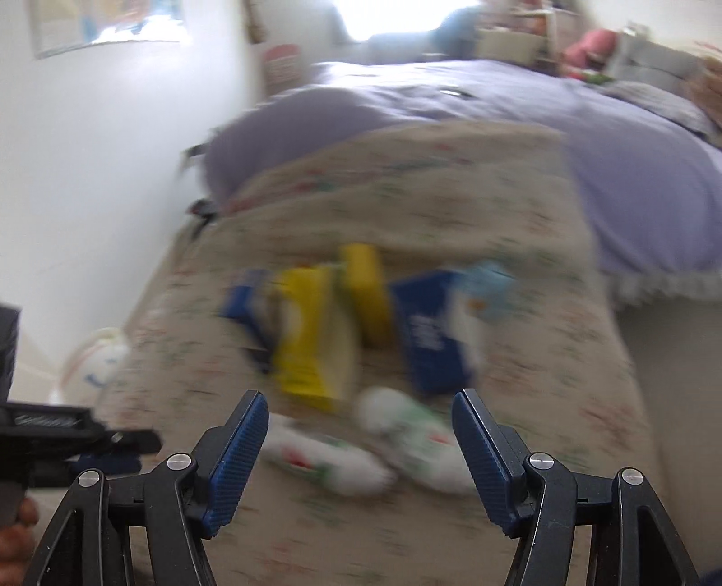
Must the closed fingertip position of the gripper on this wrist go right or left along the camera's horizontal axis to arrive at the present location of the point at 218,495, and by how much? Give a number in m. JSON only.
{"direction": "left", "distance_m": 0.038}

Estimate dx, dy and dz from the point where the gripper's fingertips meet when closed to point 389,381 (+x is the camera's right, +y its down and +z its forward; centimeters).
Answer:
(2.4, 4.1, 16.3)

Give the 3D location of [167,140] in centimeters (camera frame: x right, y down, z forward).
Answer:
(-79.0, -64.5, 96.4)

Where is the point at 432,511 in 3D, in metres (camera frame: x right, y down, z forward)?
(0.054, 0.165, 0.199)

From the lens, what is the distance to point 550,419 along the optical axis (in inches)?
9.14

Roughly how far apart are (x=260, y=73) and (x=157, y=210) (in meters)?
1.996

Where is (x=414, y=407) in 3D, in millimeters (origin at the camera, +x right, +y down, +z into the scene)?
(40, 84, 234)

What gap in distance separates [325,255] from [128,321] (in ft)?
2.484

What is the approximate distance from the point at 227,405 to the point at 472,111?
554mm

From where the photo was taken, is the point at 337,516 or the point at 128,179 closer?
the point at 337,516

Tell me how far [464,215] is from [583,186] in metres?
0.224

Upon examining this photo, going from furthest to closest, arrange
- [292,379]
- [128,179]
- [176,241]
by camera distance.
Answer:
1. [176,241]
2. [128,179]
3. [292,379]

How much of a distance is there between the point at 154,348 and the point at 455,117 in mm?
554

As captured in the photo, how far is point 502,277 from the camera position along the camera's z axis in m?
0.287

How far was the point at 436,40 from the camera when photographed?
1626mm

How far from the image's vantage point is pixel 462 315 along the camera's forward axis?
0.246m

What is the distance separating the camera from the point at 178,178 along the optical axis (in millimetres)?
1061

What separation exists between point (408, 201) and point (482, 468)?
0.307m

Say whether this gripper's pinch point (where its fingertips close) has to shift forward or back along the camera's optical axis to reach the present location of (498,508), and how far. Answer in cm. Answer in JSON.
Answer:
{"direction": "back", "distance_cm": 6.6}

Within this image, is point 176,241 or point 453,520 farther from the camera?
point 176,241

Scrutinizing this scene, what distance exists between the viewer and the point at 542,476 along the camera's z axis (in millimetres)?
62

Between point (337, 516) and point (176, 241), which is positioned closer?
point (337, 516)

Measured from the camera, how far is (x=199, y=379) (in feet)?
1.068

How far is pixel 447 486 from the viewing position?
19.2cm

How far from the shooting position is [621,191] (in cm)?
36.0

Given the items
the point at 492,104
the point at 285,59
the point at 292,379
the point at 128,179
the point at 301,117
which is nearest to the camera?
the point at 292,379

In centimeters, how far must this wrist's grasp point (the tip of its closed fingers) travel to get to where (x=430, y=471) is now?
12.0
